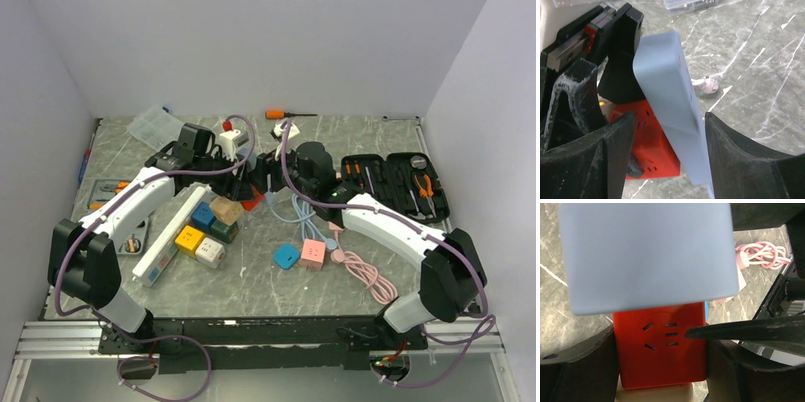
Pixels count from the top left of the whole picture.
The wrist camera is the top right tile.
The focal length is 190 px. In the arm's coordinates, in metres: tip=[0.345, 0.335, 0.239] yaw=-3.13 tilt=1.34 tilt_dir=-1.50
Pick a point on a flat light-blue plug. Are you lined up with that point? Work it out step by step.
Flat light-blue plug: pixel (670, 106)
Spot straight below the gripper: (669, 115)
Offset right in the picture ≈ 0.007 m
Offset up in the picture ≈ -0.002 m
Picture right, in the arm's axes = (cos(yaw), sin(yaw)) = (cos(-3.13), sin(-3.13)) = (-1.000, -0.012)
Picture up, in the arm's axes = (-sin(yaw), cos(yaw)) = (0.012, -1.000)
Move = offset right × picture right + offset up × picture up = 0.007 × (-1.000, -0.012) + (-0.002) × (0.012, -1.000) = (-0.007, 0.002) m
New position = tip + move = (0.345, 0.335) + (-0.007, 0.002) = (0.338, 0.337) m
Distance to move = √((-0.007)² + 0.002²) = 0.007 m
Lined up (within 0.02 m)? 0.007 < 0.02, so yes
